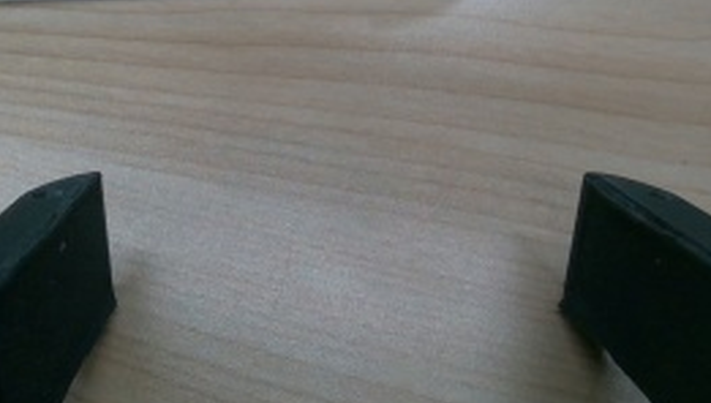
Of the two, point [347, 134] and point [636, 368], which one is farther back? I'd go with point [347, 134].
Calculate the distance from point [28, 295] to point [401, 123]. Best guess: 78 mm.
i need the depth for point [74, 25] Around 124 mm.
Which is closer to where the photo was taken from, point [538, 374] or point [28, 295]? I'd say point [28, 295].
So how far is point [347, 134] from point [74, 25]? About 66 mm apart.
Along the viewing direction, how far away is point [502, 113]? Its depth is about 124 mm.
